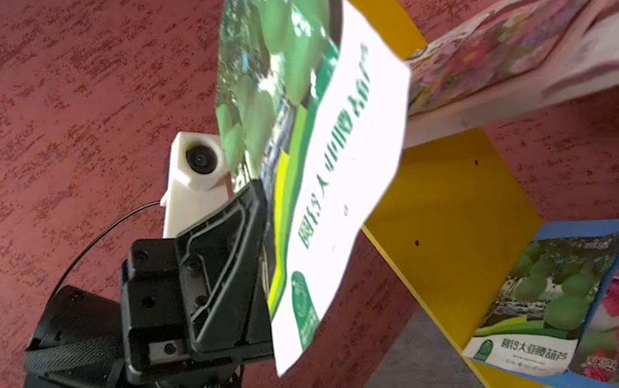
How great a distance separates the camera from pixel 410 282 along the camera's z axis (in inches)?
17.89

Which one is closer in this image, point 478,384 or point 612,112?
point 612,112

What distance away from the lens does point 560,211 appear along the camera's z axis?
702 millimetres

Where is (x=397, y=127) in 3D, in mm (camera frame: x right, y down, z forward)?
(22, -15, 106)

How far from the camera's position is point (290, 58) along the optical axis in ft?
0.552

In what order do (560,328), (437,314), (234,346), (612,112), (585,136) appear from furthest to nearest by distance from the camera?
(585,136) > (612,112) > (437,314) > (560,328) > (234,346)

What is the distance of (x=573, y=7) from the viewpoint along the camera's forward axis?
0.236 m

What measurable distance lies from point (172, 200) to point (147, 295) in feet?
0.222

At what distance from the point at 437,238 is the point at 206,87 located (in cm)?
50.7

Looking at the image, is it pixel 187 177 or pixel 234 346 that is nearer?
pixel 234 346

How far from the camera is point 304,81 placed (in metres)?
0.154

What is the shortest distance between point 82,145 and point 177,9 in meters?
0.283

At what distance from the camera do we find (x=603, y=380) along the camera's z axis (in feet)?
1.127

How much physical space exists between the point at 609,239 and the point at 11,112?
81.3cm

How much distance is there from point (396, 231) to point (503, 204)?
0.165 m

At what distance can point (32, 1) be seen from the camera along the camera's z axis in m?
0.673

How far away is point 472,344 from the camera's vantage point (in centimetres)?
47.0

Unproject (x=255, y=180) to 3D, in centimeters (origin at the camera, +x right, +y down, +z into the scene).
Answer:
(-2.4, -0.5, 19.3)

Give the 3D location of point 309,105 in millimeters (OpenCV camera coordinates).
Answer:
(0, -29, 148)

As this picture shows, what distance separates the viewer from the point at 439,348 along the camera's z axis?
0.721 metres

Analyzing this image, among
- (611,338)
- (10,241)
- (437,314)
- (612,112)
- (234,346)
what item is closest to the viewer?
(234,346)

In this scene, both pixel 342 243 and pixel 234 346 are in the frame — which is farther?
pixel 234 346

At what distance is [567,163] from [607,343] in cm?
34.0
